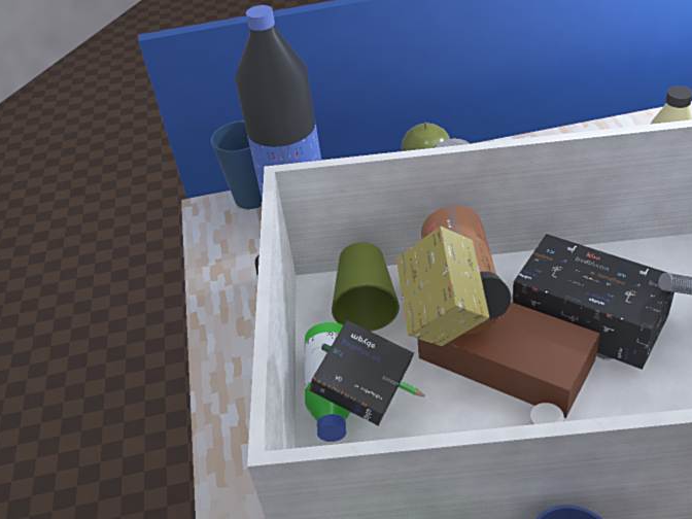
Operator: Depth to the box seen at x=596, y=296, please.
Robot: About 851 mm.
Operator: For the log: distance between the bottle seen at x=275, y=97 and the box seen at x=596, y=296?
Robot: Close to 428 mm.
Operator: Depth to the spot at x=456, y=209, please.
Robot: The camera is 903 mm from the spot at x=456, y=209.
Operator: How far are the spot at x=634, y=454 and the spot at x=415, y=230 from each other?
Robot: About 419 mm.
